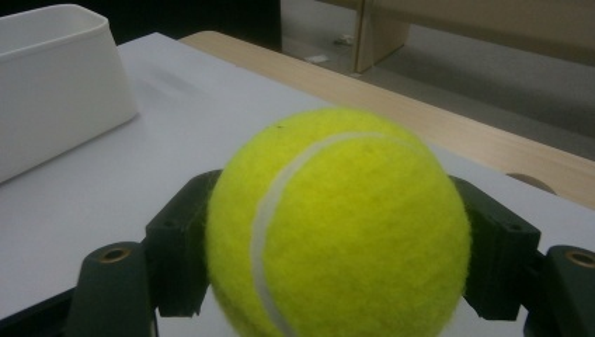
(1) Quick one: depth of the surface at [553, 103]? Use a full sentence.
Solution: Seen from the camera, the surface at [553, 103] lies at a depth of 1565 millimetres.
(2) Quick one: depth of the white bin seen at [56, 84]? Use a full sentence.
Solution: Seen from the camera, the white bin seen at [56, 84] lies at a depth of 250 millimetres.
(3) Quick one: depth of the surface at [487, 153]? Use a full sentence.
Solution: Seen from the camera, the surface at [487, 153] lies at a depth of 305 millimetres.
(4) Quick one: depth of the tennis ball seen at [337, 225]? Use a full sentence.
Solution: Seen from the camera, the tennis ball seen at [337, 225] lies at a depth of 56 millimetres.
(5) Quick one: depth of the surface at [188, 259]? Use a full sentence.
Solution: Seen from the camera, the surface at [188, 259] lies at a depth of 67 millimetres.
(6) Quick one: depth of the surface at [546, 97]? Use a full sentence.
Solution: Seen from the camera, the surface at [546, 97] lies at a depth of 1599 millimetres.
